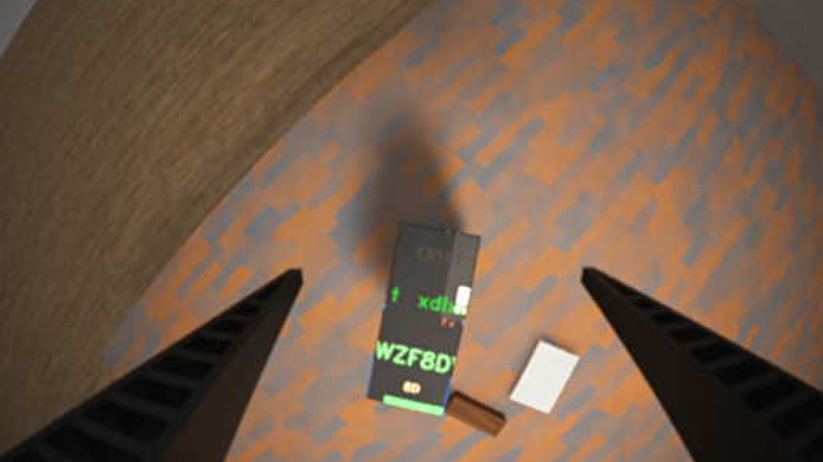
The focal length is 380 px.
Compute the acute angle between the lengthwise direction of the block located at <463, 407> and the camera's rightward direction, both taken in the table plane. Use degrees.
30°
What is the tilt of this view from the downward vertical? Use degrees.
8°
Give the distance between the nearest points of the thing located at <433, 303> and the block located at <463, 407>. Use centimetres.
7 cm
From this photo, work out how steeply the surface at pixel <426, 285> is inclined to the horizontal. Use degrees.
0°
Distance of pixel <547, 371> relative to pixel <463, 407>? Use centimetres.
10 cm
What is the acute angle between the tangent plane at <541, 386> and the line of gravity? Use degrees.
90°
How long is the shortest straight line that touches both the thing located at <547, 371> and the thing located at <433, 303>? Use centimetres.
9 cm
